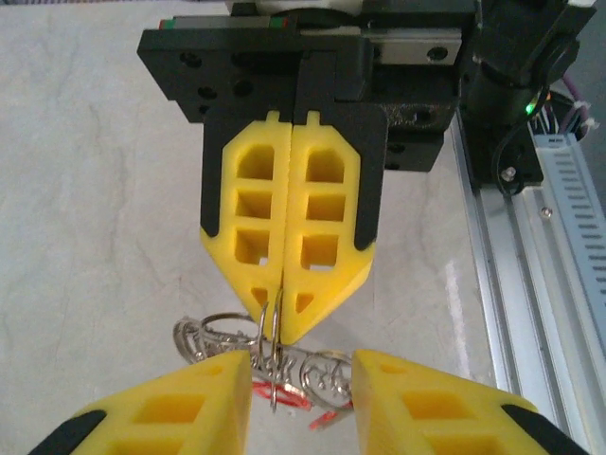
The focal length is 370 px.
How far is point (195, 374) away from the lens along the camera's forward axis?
0.252 ft

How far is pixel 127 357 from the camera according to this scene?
1.080 ft

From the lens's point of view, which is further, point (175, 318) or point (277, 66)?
point (175, 318)

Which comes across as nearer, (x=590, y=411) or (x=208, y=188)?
(x=208, y=188)

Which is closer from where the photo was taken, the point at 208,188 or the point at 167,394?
the point at 167,394

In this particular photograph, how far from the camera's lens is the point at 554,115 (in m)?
0.420

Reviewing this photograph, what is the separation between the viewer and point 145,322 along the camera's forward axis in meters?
0.343

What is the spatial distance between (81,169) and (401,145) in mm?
421

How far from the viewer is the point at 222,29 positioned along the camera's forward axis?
0.360ft

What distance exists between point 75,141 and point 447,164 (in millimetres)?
446

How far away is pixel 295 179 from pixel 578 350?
326 millimetres

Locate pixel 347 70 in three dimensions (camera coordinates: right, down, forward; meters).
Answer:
(0.014, -0.043, 0.102)

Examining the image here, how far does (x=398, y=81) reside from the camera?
123 mm

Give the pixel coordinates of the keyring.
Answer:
(194, 339)

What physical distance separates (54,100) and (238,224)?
535 millimetres

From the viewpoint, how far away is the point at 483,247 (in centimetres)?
35.2

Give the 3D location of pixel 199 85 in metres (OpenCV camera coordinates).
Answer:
(-0.032, -0.047, 0.121)

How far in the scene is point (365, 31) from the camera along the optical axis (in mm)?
110
